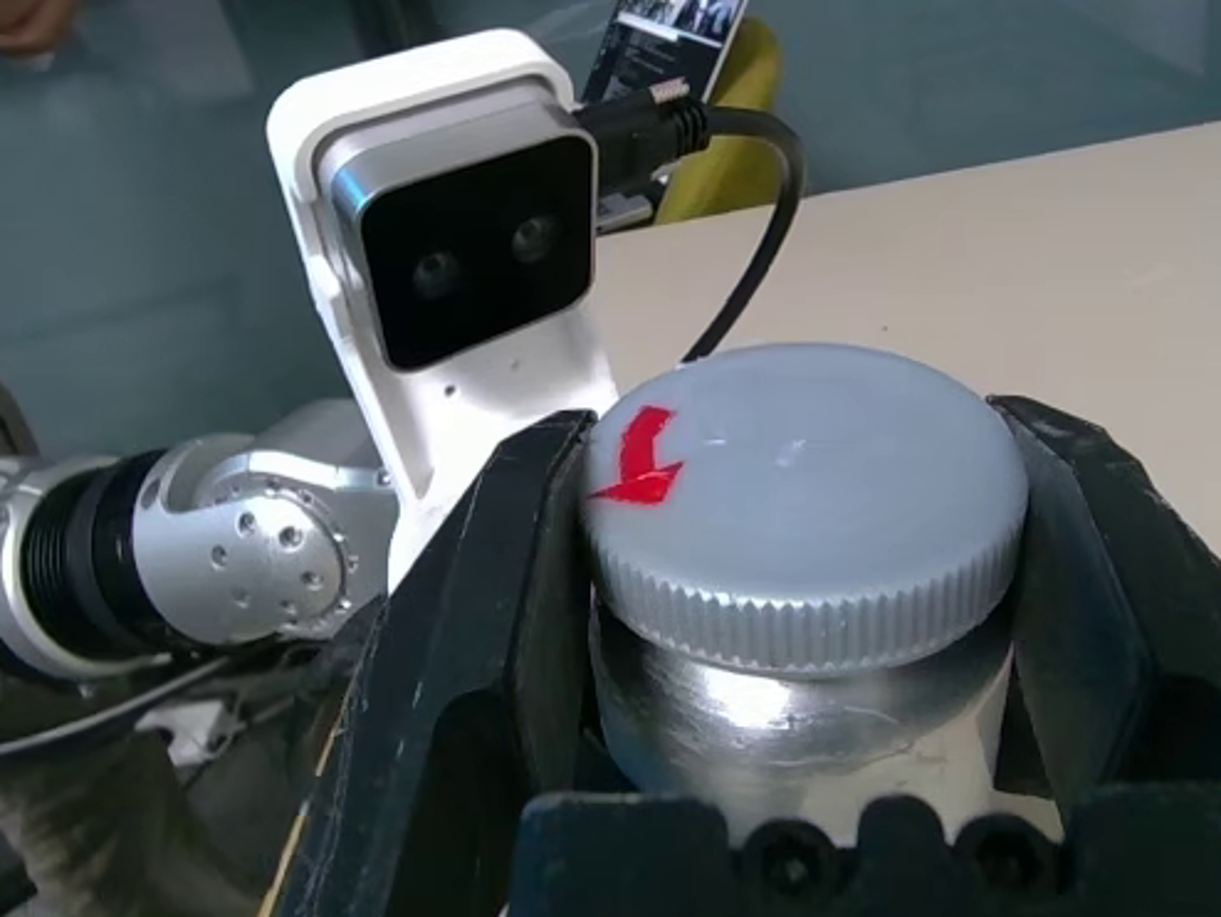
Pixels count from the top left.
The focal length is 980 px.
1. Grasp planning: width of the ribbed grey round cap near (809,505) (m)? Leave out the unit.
0.048
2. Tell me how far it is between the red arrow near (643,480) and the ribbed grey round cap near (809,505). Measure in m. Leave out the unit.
0.019
